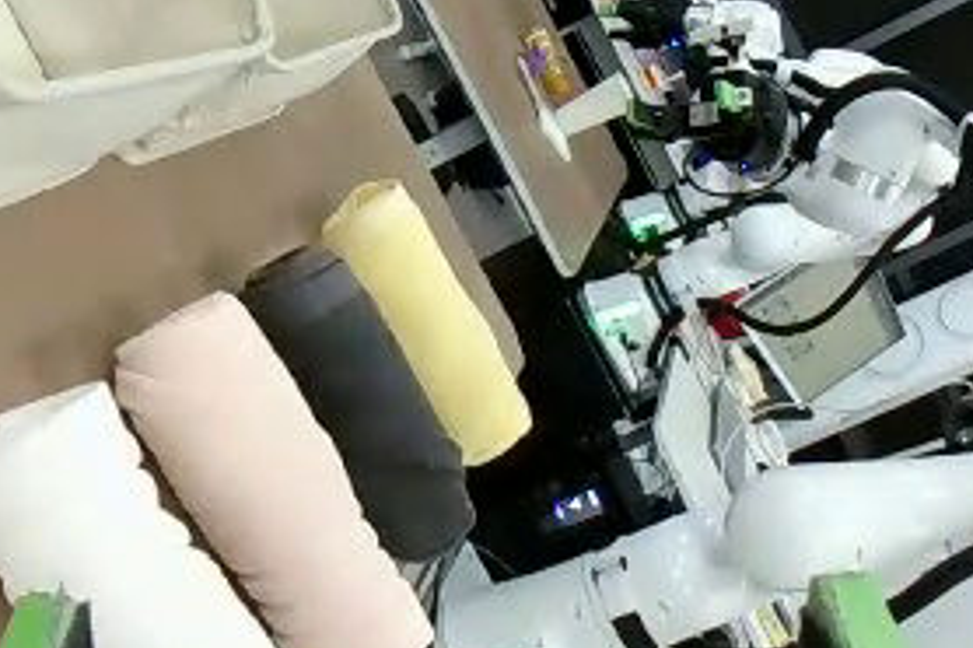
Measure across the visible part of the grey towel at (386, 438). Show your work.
Real span ≈ 20.1 cm
Endpoints: (285, 258), (448, 548)
Apparent span = √((448 - 285)² + (548 - 258)²) = 333 px
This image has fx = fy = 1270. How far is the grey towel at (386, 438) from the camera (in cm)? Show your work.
Depth = focal length × real span / apparent span = 1270 × 20.1 / 333 = 76.7 cm
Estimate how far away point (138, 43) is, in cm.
66.4
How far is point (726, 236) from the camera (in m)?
2.127
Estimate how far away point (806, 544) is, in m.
0.973
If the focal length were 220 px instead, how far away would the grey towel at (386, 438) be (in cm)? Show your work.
Depth = focal length × real span / apparent span = 220 × 20.1 / 333 = 13.3 cm
